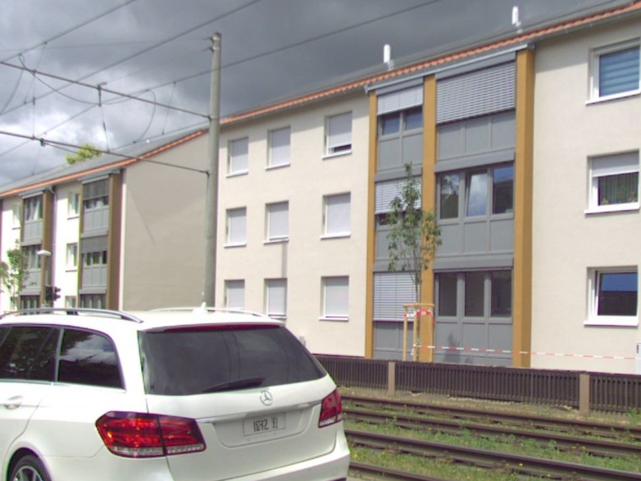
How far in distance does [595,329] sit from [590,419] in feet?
20.9

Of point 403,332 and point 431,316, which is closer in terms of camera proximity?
point 431,316

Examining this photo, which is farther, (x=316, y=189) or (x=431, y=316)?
(x=316, y=189)

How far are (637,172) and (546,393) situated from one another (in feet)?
25.3

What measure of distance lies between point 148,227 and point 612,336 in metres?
23.1

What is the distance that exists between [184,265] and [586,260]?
22293 mm

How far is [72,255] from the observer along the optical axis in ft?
120

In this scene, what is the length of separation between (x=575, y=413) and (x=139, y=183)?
1031 inches

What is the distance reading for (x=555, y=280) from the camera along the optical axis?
1692cm

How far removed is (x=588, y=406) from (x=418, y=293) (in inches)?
255

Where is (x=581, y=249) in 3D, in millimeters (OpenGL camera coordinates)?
(6410, -210, -16509)

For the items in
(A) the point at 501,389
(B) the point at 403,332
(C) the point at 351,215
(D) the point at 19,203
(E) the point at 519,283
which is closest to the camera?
(A) the point at 501,389

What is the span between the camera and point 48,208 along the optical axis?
3743cm

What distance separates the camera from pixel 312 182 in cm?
2364

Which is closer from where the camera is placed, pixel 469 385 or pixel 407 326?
pixel 469 385

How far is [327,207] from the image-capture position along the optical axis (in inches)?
913

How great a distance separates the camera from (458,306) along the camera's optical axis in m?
19.8

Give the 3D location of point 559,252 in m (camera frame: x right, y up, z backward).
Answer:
(6.02, -0.28, -16.92)

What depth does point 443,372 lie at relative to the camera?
1251 cm

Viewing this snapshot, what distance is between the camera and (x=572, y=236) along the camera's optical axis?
16.7 metres

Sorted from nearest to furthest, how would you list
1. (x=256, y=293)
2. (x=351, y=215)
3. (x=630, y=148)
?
1. (x=630, y=148)
2. (x=351, y=215)
3. (x=256, y=293)

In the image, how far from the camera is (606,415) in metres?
10.3

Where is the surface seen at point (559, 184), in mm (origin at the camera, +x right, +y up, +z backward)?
(6016, 1362, -17109)
